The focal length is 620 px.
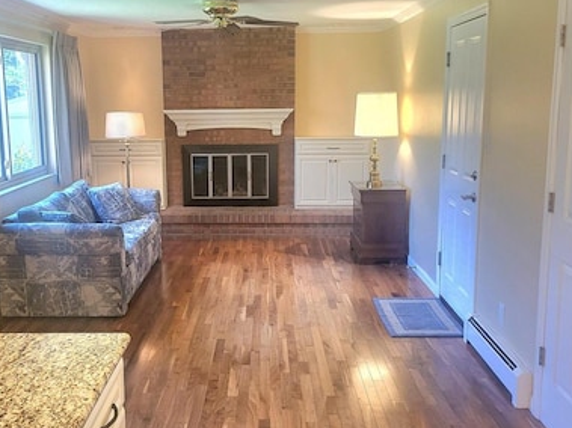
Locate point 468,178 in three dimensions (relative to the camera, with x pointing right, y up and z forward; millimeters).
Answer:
(1201, 235, 4228)

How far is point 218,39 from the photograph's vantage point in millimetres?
7014

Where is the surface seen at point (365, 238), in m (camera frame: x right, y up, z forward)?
(0.75, -0.24, 5.97)

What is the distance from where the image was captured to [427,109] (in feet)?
17.3

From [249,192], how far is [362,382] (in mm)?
4174

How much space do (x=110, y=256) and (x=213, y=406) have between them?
1.57m

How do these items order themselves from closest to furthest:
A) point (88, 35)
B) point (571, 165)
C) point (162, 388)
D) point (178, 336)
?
point (571, 165), point (162, 388), point (178, 336), point (88, 35)

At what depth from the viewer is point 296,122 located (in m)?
7.32

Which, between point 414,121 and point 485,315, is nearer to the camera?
point 485,315

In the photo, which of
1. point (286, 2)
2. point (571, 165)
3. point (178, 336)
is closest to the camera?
point (571, 165)

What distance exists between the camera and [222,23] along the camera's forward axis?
4.73m

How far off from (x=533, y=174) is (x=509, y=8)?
3.17ft

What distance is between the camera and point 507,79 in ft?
11.5

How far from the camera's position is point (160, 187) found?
7.27 m

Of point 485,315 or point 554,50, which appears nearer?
point 554,50

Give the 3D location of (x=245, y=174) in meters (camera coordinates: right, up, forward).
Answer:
(-0.49, 0.47, 7.37)

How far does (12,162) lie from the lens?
5.20 m

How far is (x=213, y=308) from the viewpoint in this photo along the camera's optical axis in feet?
15.4

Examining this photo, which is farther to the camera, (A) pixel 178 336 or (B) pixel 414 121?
(B) pixel 414 121

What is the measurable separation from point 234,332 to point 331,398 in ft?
3.65

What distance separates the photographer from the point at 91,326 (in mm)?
4257

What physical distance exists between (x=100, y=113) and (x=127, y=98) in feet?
1.21

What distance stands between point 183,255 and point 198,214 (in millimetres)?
898
